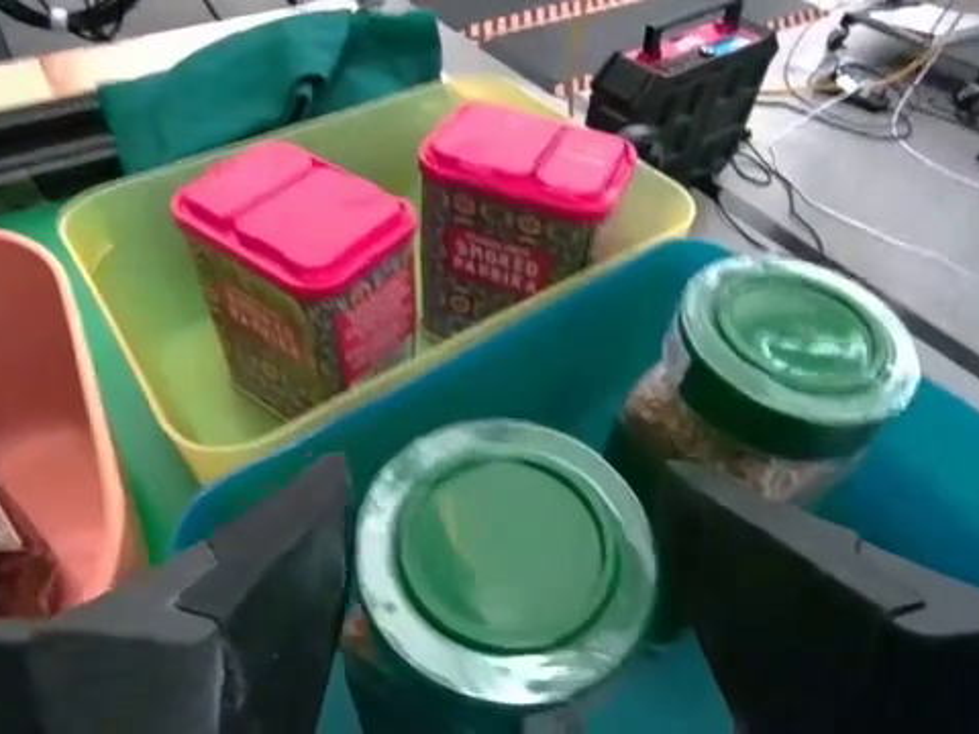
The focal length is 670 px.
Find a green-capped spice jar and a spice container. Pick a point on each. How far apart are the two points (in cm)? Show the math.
Green-capped spice jar: pixel (498, 620), depth ≈ 8.6 cm
Spice container: pixel (300, 233), depth ≈ 19.1 cm
Offset across the image ≈ 8.7 cm
Depth offset = 19.1 − 8.6 = 10.5 cm
Straight-line distance = √(offset across the image² + depth offset²) = √(8.7² + 10.5²) = 13.6 cm
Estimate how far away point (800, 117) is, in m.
2.10
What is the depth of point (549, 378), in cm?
21.3
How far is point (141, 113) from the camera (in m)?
0.30
